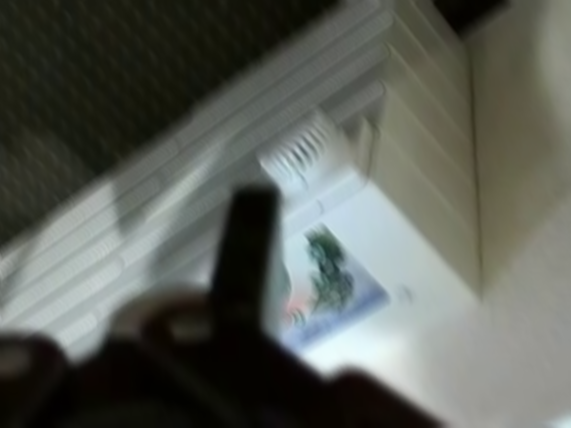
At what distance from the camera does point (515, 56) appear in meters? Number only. 1.054
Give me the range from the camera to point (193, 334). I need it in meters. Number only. 0.116
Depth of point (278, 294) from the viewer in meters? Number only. 0.141
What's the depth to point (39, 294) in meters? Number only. 1.105
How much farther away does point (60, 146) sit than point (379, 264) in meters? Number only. 0.756
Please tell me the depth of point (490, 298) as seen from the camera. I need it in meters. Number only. 0.749
